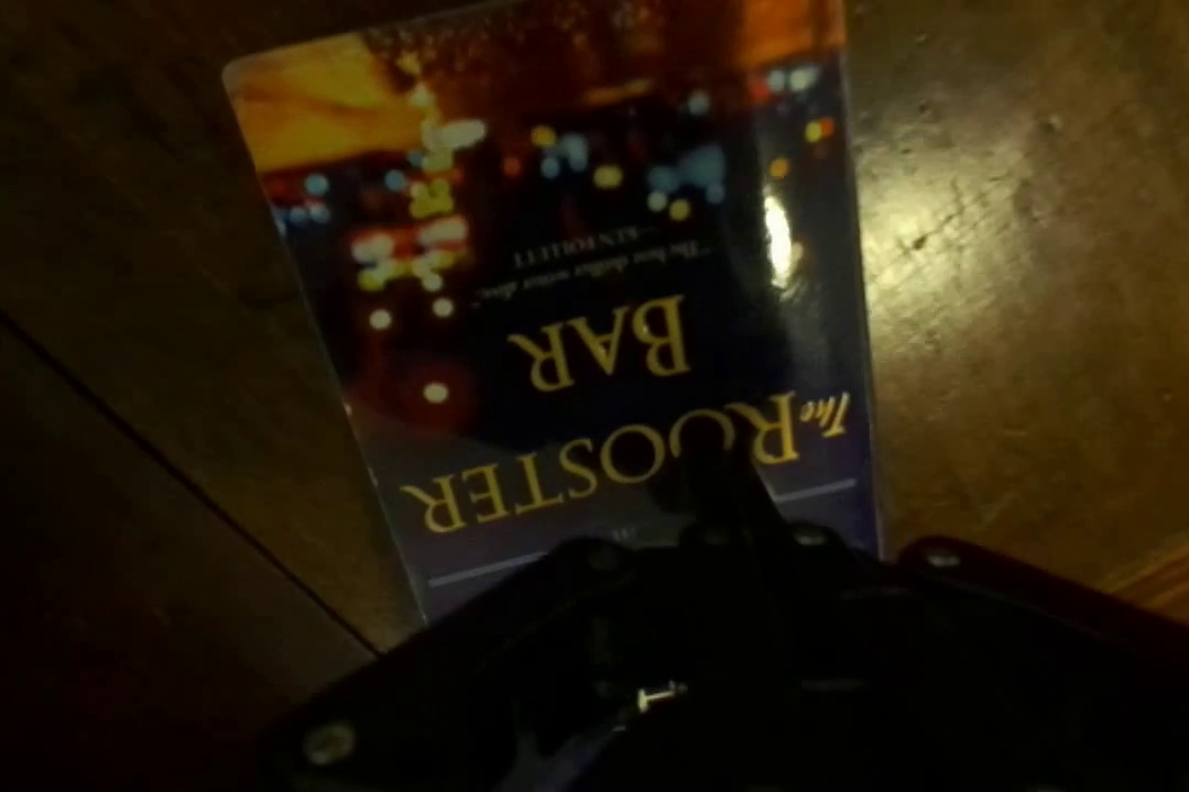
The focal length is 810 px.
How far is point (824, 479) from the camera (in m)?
0.176
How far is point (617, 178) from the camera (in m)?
0.154
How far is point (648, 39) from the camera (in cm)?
14.6
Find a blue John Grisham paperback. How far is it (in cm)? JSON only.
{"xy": [555, 166], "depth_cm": 15.3}
